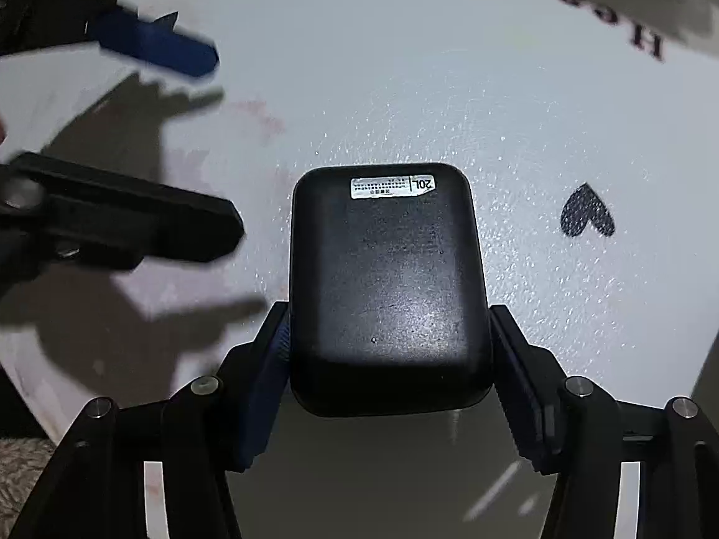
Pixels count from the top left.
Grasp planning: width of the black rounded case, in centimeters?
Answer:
5.9cm.
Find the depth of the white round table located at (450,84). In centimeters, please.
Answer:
16.7cm.
